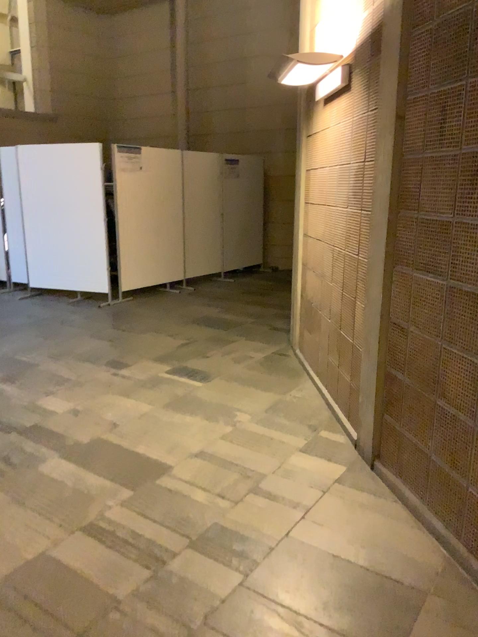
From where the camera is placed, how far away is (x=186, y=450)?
2.98 metres

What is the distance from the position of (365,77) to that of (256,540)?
2.29 metres

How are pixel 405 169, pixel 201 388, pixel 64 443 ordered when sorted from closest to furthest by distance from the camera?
pixel 405 169 → pixel 64 443 → pixel 201 388

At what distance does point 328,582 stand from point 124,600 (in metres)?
0.76

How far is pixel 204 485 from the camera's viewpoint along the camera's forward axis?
8.66 feet

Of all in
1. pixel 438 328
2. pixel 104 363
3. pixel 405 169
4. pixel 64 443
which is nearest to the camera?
pixel 438 328

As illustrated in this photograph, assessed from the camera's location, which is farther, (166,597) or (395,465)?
(395,465)

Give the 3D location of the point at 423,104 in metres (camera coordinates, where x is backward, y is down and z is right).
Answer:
(-2.18, -0.85, 0.76)

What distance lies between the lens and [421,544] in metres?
2.19

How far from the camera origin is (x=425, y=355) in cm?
226

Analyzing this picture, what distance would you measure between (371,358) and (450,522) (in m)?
0.88

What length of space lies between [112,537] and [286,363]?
2.45 meters

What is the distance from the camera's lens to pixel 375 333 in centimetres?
268

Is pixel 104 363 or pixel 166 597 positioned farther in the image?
pixel 104 363

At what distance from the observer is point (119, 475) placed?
272cm

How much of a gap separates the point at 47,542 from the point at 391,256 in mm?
1983

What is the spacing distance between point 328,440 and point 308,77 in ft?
7.14

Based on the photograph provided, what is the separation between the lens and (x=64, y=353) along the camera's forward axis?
15.3 feet

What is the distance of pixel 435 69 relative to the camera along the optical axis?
6.82 feet

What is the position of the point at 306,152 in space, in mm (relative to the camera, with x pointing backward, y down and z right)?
(-4012, -1213, 518)

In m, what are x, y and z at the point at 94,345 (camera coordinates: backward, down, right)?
(-4.90, 0.32, -1.33)

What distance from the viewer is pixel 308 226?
3.94 m

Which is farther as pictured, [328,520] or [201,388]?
[201,388]
